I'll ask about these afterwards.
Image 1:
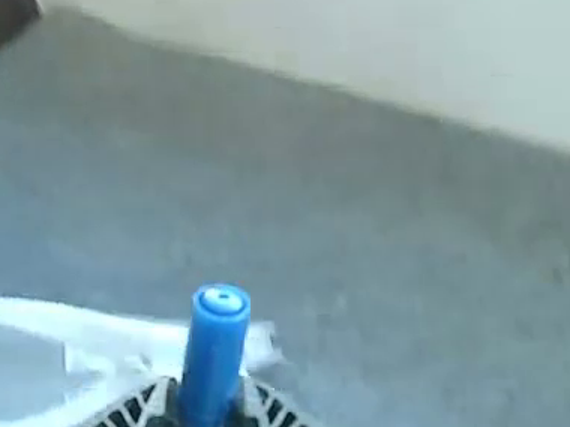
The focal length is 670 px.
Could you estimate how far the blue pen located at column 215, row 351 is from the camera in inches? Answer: 4.5in
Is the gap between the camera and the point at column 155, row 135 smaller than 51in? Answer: Yes
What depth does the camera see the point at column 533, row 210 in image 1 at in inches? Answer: 18.6in
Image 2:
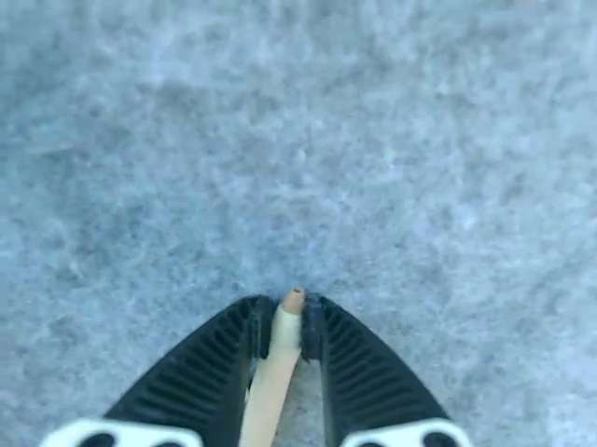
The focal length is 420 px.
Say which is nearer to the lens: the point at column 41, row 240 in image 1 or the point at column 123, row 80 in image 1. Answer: The point at column 41, row 240 in image 1
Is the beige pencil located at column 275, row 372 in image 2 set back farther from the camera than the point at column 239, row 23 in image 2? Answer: Yes
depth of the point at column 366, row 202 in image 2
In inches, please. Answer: 4.1in
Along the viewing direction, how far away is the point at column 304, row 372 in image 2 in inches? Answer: 4.7in
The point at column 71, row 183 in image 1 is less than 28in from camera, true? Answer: Yes
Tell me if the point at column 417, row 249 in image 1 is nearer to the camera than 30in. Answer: Yes
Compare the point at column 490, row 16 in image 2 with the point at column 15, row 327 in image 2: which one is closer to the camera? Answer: The point at column 490, row 16 in image 2
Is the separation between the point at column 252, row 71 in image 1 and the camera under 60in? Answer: Yes
